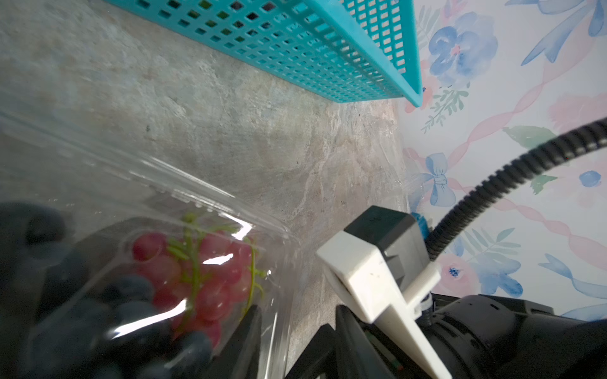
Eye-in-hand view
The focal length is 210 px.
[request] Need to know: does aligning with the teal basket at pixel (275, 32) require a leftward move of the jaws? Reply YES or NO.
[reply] YES
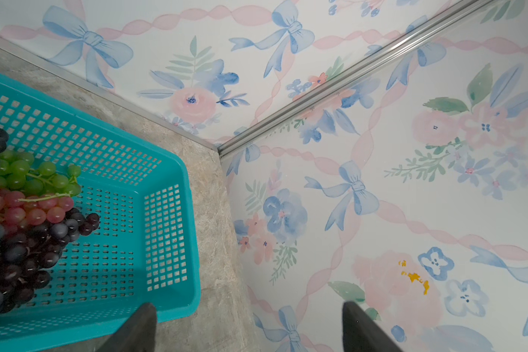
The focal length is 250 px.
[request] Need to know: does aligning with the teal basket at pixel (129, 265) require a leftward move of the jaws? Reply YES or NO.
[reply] YES
